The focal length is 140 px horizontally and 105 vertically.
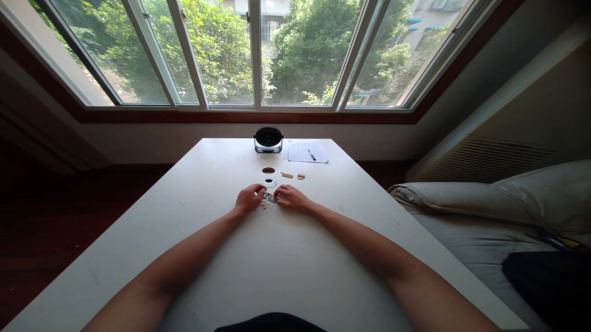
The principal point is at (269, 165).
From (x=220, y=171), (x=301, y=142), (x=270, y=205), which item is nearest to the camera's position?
(x=270, y=205)

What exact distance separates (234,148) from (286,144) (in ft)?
1.093

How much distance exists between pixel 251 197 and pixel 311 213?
7.25 inches

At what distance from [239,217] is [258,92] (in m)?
1.238

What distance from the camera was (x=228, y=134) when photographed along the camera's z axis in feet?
4.811

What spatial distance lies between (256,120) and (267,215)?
1.646 meters

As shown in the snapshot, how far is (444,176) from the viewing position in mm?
1547

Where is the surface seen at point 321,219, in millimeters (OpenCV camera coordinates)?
(140, 195, 389)

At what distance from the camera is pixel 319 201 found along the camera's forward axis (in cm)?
51.0

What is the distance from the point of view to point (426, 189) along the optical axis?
34.87 inches

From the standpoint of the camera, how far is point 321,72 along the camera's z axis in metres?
7.701

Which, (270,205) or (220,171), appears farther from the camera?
(220,171)

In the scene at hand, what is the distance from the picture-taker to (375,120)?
68.69 inches

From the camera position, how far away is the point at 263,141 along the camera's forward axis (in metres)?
0.770

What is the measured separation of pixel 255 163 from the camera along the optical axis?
2.407 feet

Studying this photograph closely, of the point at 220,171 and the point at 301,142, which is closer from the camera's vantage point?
the point at 220,171

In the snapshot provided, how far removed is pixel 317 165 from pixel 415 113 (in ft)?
5.367

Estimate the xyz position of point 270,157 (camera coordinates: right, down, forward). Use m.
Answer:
(0.003, -0.059, 0.801)

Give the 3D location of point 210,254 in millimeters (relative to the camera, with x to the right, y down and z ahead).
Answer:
(-130, 258, 314)

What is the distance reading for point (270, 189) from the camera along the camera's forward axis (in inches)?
22.01

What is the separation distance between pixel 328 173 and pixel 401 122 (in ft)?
5.788

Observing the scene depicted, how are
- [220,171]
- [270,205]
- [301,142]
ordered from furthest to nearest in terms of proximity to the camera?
[301,142], [220,171], [270,205]
